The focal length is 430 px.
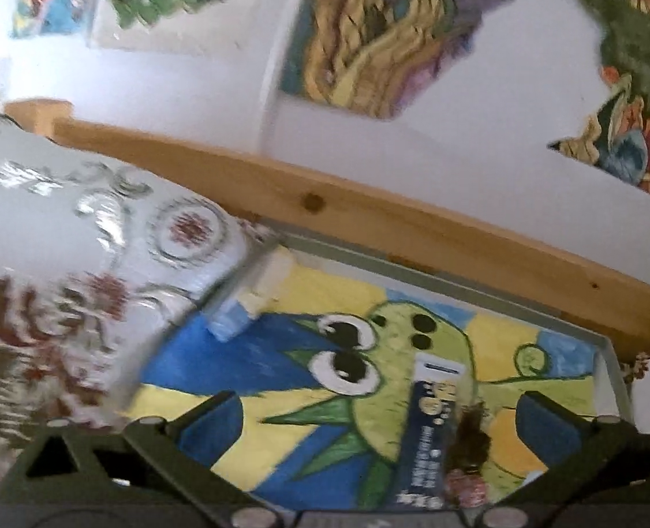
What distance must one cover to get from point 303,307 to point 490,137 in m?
0.252

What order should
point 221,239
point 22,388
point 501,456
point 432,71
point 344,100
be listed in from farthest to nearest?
point 344,100, point 432,71, point 221,239, point 501,456, point 22,388

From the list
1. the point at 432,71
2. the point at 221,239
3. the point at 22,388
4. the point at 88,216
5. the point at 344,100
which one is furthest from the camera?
the point at 344,100

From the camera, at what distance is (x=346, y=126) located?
1.430 feet

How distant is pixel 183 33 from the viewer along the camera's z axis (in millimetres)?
442

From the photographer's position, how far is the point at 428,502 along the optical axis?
0.752 ft

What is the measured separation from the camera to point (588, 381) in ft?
1.114

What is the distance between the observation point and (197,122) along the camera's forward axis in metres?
0.475

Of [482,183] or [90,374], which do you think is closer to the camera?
[90,374]

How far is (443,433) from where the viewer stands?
27.2 cm

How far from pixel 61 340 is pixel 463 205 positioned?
392 mm

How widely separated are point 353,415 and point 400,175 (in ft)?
0.838

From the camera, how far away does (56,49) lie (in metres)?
0.494

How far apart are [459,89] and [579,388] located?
0.316 m

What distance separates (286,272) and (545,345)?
0.259m

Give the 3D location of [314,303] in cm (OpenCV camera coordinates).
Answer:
(-1.0, 3.5, 38.6)

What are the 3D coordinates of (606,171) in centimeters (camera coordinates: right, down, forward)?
(29.2, -10.3, 37.3)

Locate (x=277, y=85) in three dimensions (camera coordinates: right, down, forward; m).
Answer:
(-0.055, -0.193, 0.436)

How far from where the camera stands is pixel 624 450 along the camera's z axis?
6.7cm

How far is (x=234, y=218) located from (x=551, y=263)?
301 mm

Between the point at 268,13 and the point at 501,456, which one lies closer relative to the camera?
the point at 501,456

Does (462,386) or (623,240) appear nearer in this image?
(462,386)

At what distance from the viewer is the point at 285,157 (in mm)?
464
